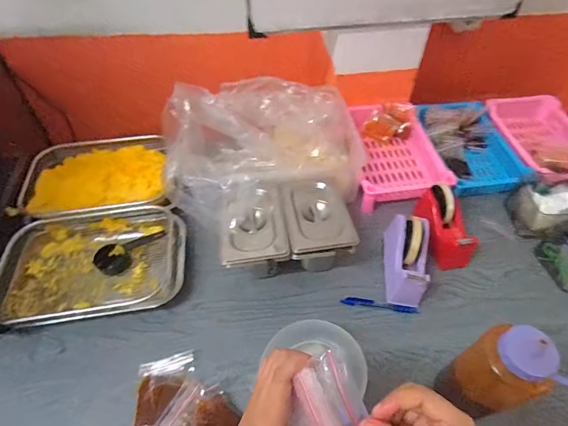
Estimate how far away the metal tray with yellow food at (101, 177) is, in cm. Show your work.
Opposite edges: (23, 184), (165, 168)
True span across the view ≈ 30.4 cm
Span in the image = sqrt((165 - 23)^2 + (184 - 168)^2) = 143 px
Focal length ≈ 350 px
Depth = focal length * true span / span in the image = 350 * 30.4 / 143 = 74.4 cm
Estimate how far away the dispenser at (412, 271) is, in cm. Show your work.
Opposite edges: (403, 215), (405, 306)
True span across the view ≈ 16.6 cm
Span in the image = sqrt((405 - 403)^2 + (306 - 215)^2) = 91 px
Depth = focal length * true span / span in the image = 350 * 16.6 / 91 = 63.8 cm
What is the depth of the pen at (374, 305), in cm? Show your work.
Opposite edges: (340, 299), (417, 310)
True span across the view ≈ 14.0 cm
Span in the image = sqrt((417 - 340)^2 + (310 - 299)^2) = 78 px
Depth = focal length * true span / span in the image = 350 * 14.0 / 78 = 62.8 cm
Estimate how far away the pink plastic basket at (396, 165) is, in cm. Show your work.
Opposite edges: (369, 105), (369, 213)
True span across the view ≈ 25.2 cm
Span in the image = 213 - 105 = 108 px
Depth = focal length * true span / span in the image = 350 * 25.2 / 108 = 81.7 cm
